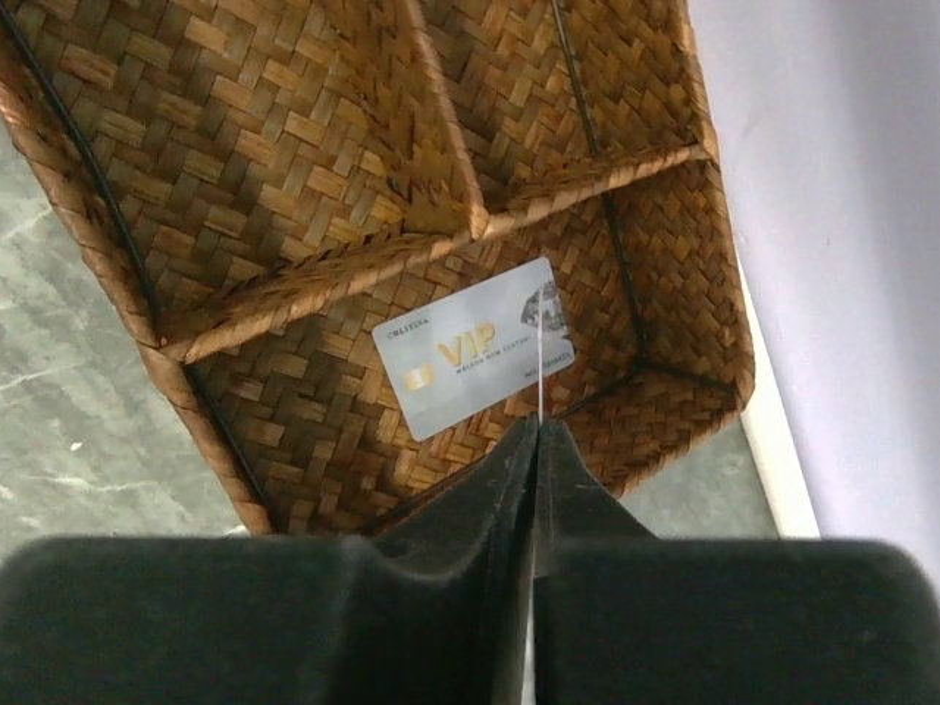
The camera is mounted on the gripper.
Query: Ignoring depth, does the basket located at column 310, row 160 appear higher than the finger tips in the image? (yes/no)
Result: Yes.
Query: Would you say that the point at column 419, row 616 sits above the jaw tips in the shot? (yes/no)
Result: No.
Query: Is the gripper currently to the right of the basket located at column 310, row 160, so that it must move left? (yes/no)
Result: Yes.
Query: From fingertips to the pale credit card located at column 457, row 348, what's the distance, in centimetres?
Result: 13.0 centimetres from the fingertips.
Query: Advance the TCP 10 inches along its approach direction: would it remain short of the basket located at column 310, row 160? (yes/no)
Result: No.
